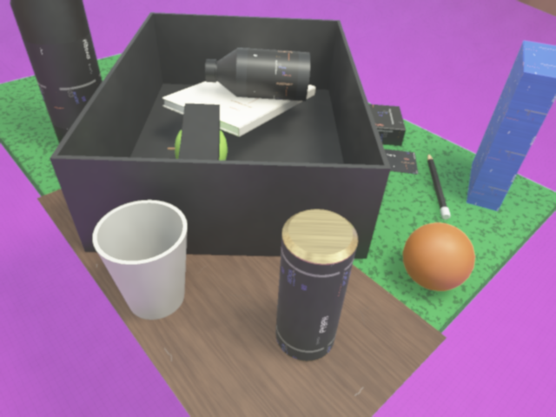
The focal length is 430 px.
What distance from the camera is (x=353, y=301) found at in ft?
1.369

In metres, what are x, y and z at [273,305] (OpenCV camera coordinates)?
(-0.005, 0.093, 0.410)

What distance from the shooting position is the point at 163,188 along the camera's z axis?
0.395m

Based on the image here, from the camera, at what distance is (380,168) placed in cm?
38.1

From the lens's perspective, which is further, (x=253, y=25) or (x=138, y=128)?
(x=253, y=25)

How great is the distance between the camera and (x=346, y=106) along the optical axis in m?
0.580

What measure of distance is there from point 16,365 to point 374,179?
115.6cm

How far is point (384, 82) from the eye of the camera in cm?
250.5

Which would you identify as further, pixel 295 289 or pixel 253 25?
pixel 253 25

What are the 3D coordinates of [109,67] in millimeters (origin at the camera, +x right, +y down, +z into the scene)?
(-314, -263, 794)

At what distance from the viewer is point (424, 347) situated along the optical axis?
383 millimetres

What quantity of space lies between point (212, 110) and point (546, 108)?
0.347 meters

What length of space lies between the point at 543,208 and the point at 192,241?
435mm

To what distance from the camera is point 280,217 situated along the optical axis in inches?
16.52

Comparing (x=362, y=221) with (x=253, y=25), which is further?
(x=253, y=25)

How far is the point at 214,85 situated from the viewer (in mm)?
621

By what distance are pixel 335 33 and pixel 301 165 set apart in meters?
0.402
